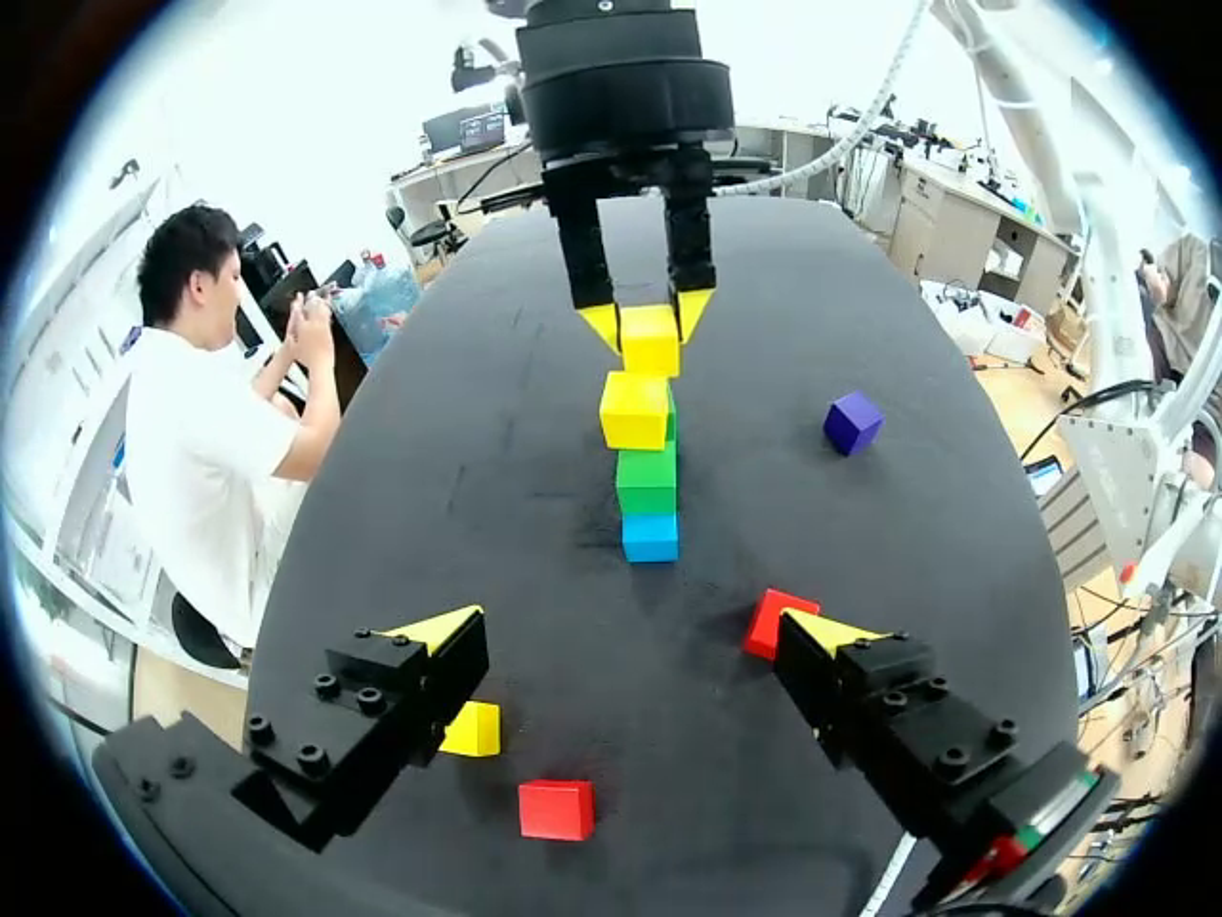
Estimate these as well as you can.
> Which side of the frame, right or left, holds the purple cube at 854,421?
right
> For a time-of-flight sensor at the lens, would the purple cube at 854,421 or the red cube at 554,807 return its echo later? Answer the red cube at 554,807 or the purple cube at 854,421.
the purple cube
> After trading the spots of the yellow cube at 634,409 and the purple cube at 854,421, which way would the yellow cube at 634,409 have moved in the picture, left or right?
right
